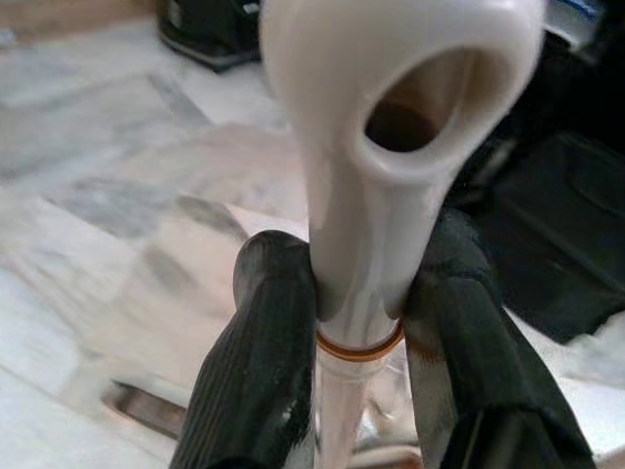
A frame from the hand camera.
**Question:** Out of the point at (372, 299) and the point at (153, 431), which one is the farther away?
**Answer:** the point at (153, 431)

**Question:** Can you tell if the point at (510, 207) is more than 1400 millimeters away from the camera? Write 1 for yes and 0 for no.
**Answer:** 0

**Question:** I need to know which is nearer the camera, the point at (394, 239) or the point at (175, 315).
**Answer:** the point at (394, 239)

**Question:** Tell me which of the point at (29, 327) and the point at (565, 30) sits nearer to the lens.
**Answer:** the point at (29, 327)

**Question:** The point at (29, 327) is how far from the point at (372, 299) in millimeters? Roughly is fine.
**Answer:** 919 millimeters

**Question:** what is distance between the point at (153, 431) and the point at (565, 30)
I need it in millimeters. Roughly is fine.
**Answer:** 1167 millimeters

